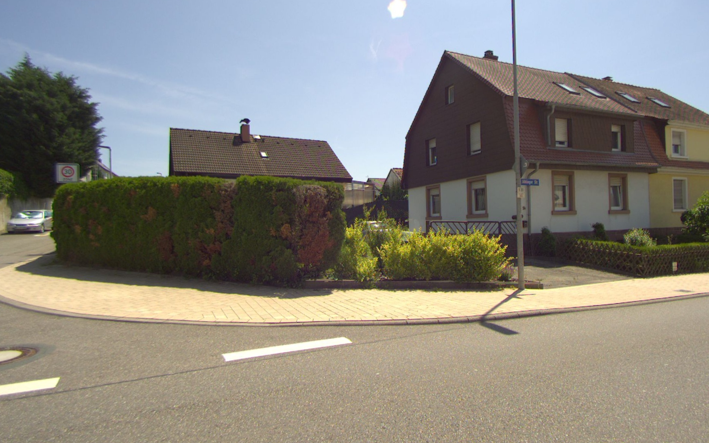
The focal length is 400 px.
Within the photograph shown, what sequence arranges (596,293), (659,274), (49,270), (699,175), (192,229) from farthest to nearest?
(699,175)
(659,274)
(49,270)
(192,229)
(596,293)

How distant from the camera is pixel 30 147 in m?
29.1

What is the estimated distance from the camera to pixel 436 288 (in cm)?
884

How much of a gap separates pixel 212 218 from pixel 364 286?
3.76m

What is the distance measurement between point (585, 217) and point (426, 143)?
28.6 ft

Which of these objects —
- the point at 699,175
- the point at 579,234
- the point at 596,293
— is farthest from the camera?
the point at 699,175

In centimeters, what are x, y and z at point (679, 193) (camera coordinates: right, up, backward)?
(1697, 142, -2061)

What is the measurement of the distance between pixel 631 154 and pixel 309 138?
77.8 feet

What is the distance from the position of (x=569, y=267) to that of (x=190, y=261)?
11430 millimetres

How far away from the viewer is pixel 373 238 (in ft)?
35.6

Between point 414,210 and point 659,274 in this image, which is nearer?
point 659,274

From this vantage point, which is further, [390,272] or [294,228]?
[390,272]

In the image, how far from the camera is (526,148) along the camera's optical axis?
15948 mm

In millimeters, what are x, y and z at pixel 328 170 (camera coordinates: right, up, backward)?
(-2001, 3791, -30893)

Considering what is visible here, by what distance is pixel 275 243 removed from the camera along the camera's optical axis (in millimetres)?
8726

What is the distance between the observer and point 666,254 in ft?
42.4

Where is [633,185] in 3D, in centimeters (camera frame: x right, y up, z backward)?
(1340, 166, -1897)

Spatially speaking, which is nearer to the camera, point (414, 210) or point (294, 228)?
point (294, 228)

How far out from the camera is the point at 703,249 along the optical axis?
13.7 m

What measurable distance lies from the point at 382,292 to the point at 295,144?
26.8 m

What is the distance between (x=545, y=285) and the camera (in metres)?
9.78

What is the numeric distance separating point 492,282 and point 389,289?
9.37 feet

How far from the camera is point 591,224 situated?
17.2 metres
